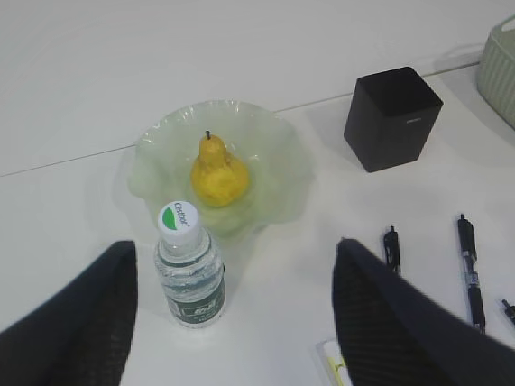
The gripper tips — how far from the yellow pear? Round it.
0.39 m
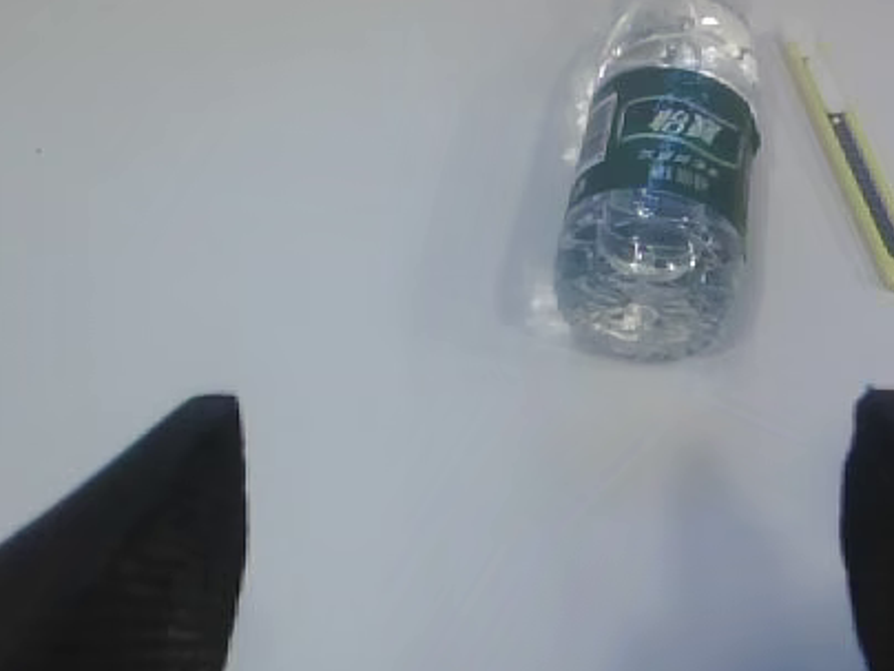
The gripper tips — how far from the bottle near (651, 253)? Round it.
0.22 m
